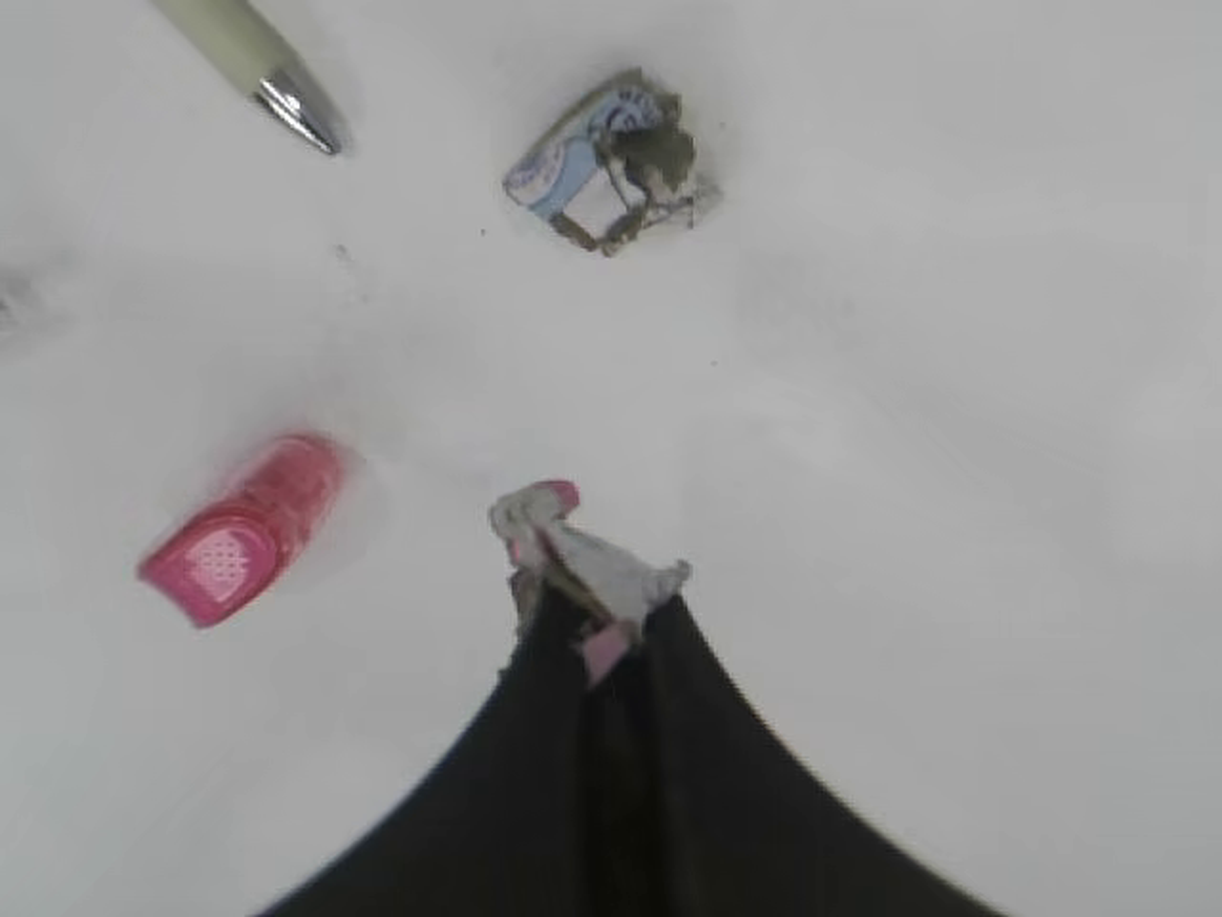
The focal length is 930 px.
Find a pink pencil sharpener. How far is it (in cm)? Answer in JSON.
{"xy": [235, 545], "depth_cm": 17.3}
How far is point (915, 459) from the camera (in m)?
0.21
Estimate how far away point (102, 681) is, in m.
0.22
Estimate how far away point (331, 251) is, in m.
0.19
